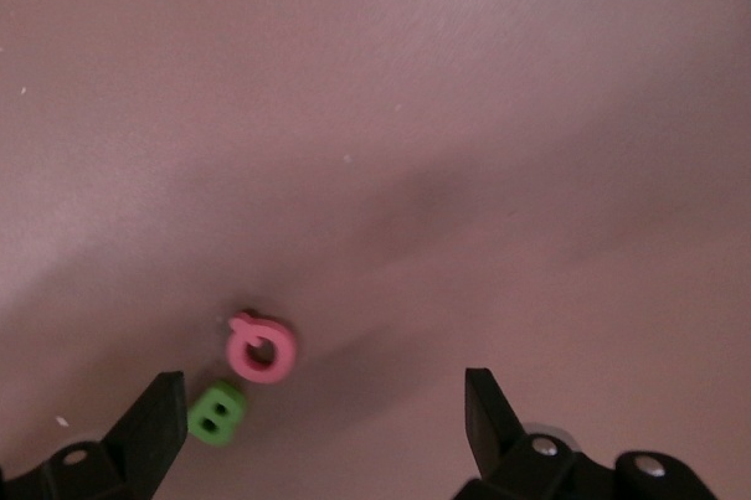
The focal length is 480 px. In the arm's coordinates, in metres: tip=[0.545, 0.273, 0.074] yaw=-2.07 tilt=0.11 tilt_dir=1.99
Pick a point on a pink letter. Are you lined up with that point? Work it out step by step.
Pink letter: pixel (261, 346)
Where the gripper would land: (343, 293)
Offset right in the image ~ -0.043 m
Offset up in the image ~ -0.029 m
Image right, in the arm's axes = (cos(yaw), sin(yaw)) = (cos(-2.07), sin(-2.07)) = (-0.479, -0.878)
Image up, in the arm's axes = (-sin(yaw), cos(yaw)) = (0.878, -0.479)
Move = offset right * image right + offset up * image up = -0.043 * (-0.479, -0.878) + (-0.029) * (0.878, -0.479) = (-0.005, 0.052) m
New position = tip + move = (0.545, 0.273) + (-0.005, 0.052) = (0.540, 0.325) m
Distance to move = sqrt((-0.005)**2 + 0.052**2) = 0.052 m
Lined up (within 0.02 m)? 0.052 >= 0.02, so no
